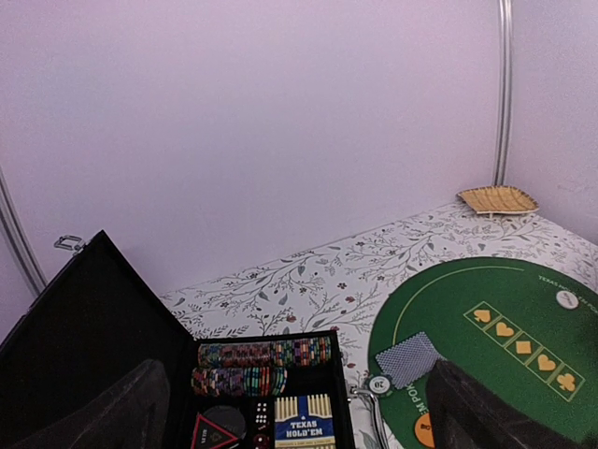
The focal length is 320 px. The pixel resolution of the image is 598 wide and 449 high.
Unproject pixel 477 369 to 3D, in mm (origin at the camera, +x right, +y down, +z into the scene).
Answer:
(248, 202, 354)

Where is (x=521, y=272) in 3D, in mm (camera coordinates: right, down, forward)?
(440, 102, 509)

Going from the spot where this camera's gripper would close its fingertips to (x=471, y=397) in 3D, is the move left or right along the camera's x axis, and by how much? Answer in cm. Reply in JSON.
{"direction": "right", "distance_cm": 4.6}

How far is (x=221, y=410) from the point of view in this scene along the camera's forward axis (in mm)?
338

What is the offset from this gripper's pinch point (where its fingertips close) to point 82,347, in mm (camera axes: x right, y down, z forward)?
(-214, 75, 158)

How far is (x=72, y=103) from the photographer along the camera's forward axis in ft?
1.291

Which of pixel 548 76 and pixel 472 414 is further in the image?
pixel 548 76

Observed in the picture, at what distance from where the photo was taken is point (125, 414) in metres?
0.066

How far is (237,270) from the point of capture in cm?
62.8

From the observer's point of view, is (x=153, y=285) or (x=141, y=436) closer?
(x=141, y=436)

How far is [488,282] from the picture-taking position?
506mm

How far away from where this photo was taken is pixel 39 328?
0.212 m

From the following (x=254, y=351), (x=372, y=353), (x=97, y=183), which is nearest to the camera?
(x=254, y=351)

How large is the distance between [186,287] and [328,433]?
40.6 cm

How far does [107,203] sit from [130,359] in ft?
0.937

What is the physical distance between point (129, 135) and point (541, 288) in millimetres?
766

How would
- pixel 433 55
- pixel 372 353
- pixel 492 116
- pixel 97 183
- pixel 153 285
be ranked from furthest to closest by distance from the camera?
pixel 492 116 > pixel 433 55 > pixel 153 285 > pixel 97 183 > pixel 372 353

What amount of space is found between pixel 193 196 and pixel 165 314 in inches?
8.67

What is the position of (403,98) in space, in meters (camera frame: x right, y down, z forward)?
(0.229, -0.261, 0.625)

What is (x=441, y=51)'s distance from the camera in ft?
2.021

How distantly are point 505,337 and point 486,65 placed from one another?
688mm

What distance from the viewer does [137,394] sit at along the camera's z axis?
0.242ft

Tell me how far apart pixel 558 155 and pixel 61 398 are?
3.486 feet

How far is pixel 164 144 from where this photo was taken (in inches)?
19.04

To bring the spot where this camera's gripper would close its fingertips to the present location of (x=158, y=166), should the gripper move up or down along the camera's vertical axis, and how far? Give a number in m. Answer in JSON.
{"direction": "up", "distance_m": 0.142}

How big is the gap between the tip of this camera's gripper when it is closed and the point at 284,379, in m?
0.295

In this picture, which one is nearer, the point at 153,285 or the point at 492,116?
the point at 153,285
